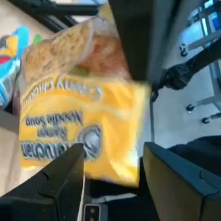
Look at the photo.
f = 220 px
Is the packet @ [76, 133] further left than the gripper is? Write 1 for yes and 0 for no. 1
Looking at this photo, what's the depth of the packet @ [76, 133], in cm? Depth: 12.9 centimetres.
